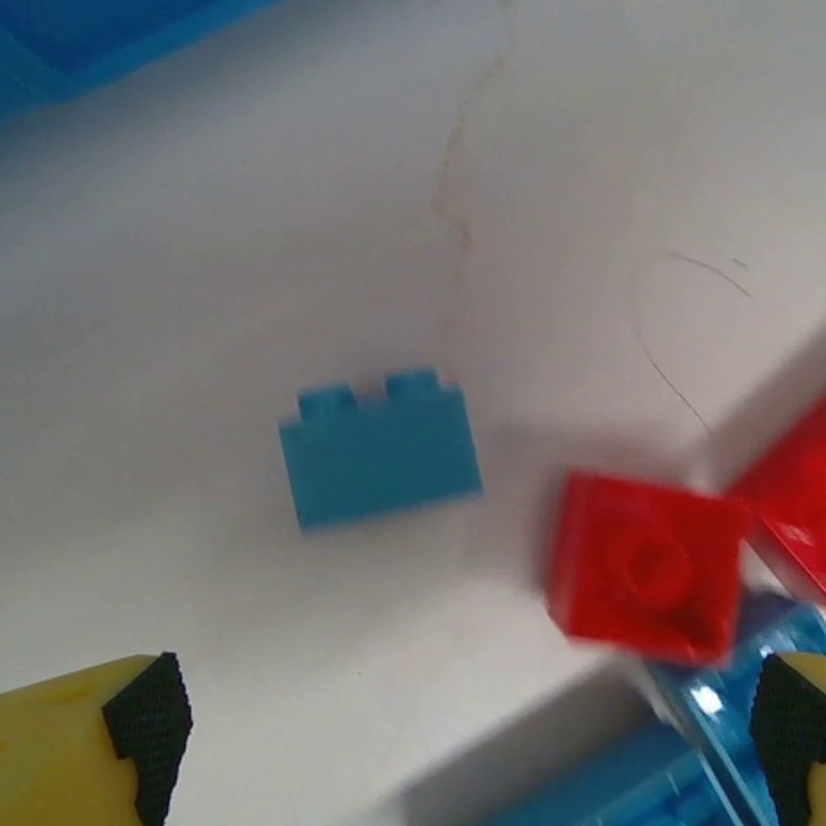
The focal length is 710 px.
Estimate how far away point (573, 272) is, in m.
0.155
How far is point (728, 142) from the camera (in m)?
0.159
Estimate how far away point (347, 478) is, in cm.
12.2
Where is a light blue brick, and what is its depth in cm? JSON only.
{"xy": [723, 689], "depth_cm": 13.8}
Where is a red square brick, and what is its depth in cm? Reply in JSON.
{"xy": [651, 564], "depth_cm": 13.4}
